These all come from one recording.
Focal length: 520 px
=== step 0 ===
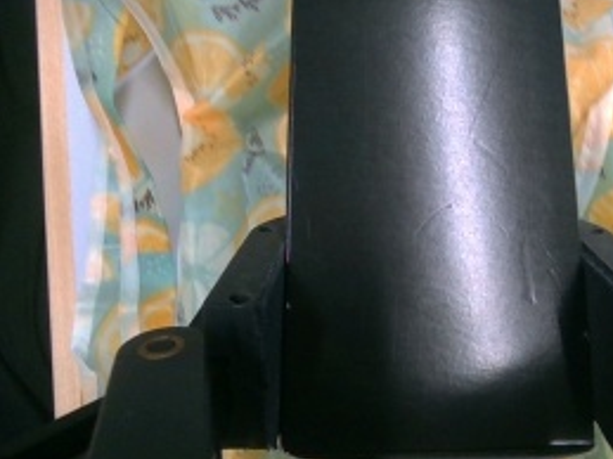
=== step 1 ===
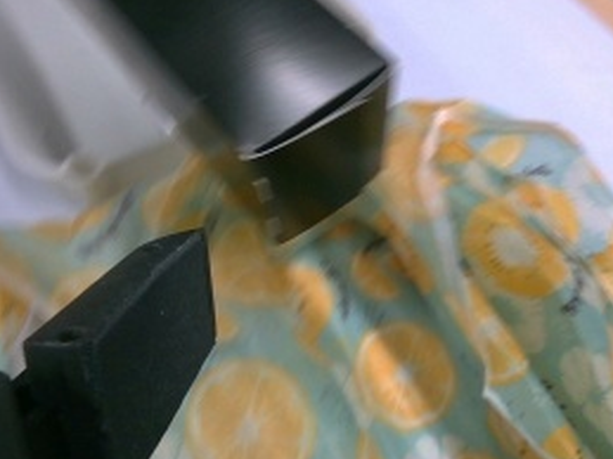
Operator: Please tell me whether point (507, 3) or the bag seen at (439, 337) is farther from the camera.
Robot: point (507, 3)
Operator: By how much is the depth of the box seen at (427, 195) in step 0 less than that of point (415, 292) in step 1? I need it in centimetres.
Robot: 18.4cm
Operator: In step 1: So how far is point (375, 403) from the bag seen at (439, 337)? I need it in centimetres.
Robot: roughly 4.7cm
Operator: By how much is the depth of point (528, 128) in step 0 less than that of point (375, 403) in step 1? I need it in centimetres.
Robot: 15.6cm
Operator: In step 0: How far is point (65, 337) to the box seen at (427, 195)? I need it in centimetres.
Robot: roughly 21.1cm
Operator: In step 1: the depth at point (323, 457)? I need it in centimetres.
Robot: roughly 19.2cm
